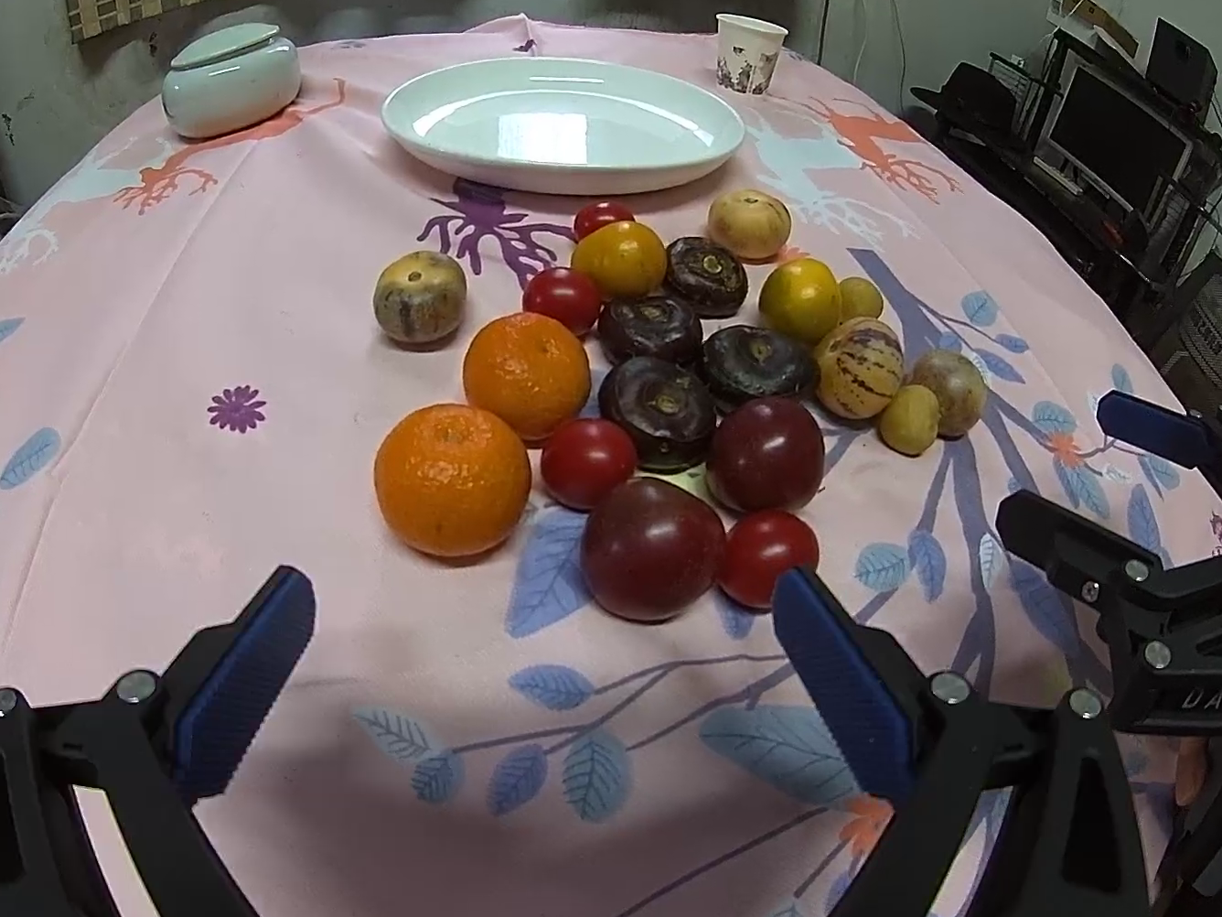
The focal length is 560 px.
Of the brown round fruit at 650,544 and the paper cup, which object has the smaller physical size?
The brown round fruit.
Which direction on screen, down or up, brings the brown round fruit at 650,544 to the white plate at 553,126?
Up.
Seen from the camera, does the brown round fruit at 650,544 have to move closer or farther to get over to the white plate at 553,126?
Farther.
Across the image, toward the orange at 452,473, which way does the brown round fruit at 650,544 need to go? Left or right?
Left.
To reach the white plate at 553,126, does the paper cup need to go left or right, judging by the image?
Left.
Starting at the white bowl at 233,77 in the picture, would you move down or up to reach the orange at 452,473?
Down.
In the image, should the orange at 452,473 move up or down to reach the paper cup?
Up.
